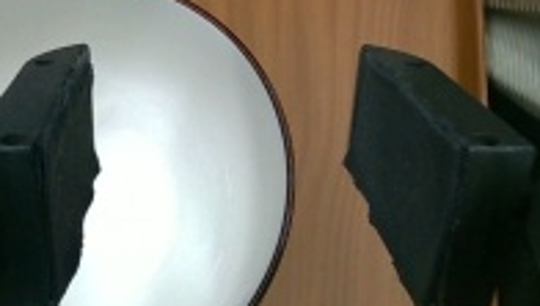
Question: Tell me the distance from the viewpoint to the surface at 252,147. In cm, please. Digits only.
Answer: 15.8

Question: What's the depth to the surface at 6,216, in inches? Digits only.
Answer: 3.1

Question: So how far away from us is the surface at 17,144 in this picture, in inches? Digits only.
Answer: 3.0

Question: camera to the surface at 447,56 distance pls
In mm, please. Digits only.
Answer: 239

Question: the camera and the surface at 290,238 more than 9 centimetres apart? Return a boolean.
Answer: true

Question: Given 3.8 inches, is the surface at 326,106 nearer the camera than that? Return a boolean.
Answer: false

